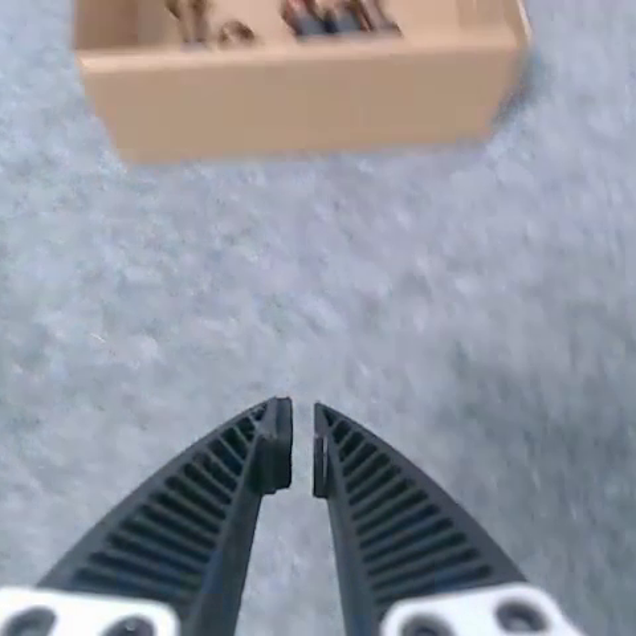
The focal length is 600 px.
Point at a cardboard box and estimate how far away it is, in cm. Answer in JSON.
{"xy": [429, 85], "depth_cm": 27.0}
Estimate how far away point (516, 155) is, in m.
0.309
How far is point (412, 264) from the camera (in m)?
0.285
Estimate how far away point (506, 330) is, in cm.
27.2
